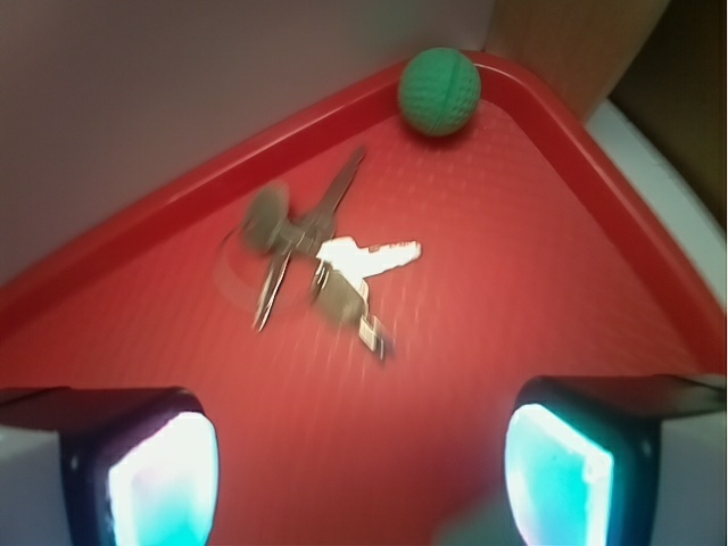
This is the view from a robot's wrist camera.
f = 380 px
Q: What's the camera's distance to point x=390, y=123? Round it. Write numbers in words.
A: Twenty-four centimetres.
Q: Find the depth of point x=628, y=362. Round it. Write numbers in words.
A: Nineteen centimetres.
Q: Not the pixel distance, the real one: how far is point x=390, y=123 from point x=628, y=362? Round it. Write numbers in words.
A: Nineteen centimetres.
